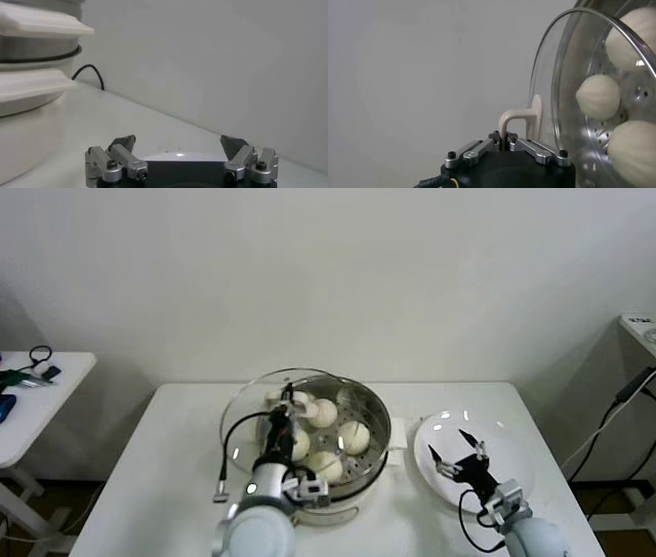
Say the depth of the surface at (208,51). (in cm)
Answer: 48.7
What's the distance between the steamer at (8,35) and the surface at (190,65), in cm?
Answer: 38.0
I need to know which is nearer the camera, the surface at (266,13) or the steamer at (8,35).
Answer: steamer at (8,35)
